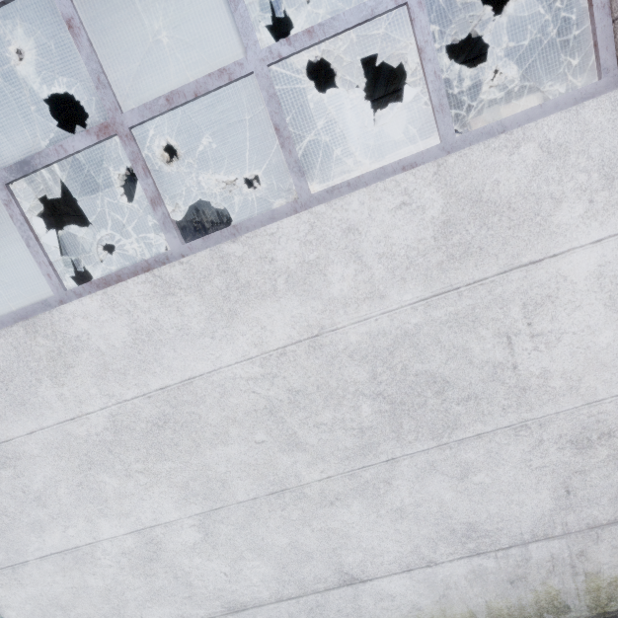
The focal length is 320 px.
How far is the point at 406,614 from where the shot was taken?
10.9ft

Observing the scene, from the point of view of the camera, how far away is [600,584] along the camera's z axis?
3.14 meters

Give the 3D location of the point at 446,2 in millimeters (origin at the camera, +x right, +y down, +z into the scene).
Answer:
(3381, -7524, 7753)

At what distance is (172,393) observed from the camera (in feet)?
9.12

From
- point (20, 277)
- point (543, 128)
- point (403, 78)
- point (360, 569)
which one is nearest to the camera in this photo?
point (543, 128)

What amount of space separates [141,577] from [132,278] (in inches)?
125

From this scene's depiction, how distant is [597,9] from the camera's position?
2047mm

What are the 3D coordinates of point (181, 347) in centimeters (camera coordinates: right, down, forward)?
(-108, 32, 267)

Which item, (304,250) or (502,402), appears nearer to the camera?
(304,250)

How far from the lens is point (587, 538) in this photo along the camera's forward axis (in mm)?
3010

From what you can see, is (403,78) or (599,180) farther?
(403,78)

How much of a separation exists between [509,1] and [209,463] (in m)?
13.7

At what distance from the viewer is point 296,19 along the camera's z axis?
19.4 ft

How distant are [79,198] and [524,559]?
9.20 metres

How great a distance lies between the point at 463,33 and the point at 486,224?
11451 mm

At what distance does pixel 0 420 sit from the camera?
9.54 feet

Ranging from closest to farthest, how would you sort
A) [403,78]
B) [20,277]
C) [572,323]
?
[572,323] < [20,277] < [403,78]

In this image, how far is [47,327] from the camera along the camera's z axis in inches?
105

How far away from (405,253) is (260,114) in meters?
10.00

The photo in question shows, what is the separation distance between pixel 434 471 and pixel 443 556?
3.31 feet

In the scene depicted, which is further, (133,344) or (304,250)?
(133,344)

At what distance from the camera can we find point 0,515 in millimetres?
3190

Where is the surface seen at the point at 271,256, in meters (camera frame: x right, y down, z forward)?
(-0.29, -0.41, 2.45)
